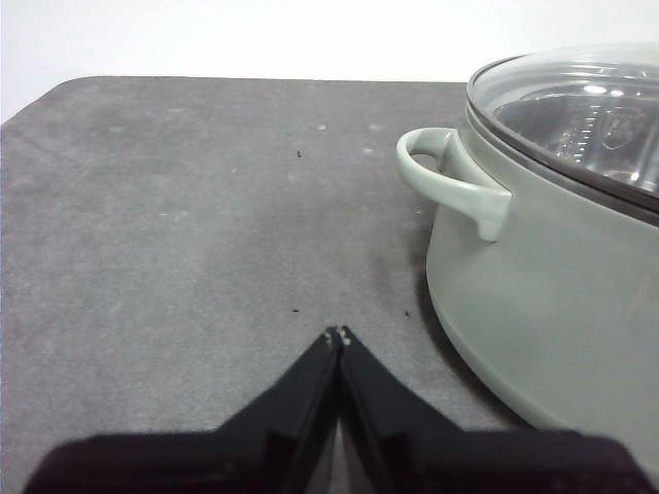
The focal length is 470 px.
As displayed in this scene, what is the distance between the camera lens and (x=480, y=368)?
240 millimetres

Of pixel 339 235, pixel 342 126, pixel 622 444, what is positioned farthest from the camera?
pixel 342 126

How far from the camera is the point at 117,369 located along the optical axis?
26.8cm

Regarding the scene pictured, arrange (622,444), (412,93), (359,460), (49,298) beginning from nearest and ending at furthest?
(359,460) → (622,444) → (49,298) → (412,93)

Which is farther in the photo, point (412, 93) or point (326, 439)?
point (412, 93)

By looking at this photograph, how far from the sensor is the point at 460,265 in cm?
23.8

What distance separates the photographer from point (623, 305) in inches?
6.65

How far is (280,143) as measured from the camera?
0.533 m

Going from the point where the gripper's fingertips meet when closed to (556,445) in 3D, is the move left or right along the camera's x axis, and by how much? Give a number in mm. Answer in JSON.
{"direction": "right", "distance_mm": 26}

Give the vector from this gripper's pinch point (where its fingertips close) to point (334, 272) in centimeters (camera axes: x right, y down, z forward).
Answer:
(-0.2, -0.9, 21.3)

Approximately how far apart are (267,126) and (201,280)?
0.296 m

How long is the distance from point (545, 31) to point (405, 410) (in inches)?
31.52

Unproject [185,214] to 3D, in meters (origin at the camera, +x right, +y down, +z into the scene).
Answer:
(-0.130, -0.029, 0.402)

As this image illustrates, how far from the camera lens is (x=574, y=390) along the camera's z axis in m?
0.196

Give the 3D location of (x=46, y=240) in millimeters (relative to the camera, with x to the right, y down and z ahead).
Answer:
(-226, -6, 366)

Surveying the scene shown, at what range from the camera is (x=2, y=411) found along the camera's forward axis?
0.799ft

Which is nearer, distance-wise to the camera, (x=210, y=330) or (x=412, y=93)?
(x=210, y=330)

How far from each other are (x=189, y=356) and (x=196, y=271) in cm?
8.1

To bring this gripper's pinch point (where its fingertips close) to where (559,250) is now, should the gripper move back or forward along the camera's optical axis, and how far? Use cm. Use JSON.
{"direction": "forward", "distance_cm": 4.9}

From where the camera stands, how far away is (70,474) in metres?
0.052

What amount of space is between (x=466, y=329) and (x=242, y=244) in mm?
197

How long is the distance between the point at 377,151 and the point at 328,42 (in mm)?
291

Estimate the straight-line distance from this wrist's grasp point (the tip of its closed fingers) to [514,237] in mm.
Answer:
104

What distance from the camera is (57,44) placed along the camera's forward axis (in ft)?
2.259

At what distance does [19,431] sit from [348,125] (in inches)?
18.12

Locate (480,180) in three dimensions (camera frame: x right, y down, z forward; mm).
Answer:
(63, -30, 206)

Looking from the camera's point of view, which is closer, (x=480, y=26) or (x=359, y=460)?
(x=359, y=460)
